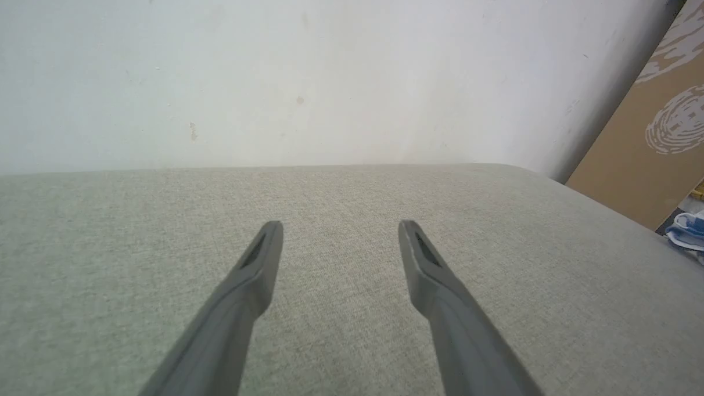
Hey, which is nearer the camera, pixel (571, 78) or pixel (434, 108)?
pixel (434, 108)

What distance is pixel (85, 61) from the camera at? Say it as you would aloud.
two hundred fifty-six millimetres

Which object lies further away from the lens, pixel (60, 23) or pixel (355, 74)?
pixel (355, 74)

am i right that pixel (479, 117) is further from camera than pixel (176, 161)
yes

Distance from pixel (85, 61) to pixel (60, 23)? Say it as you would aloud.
thirty-three millimetres

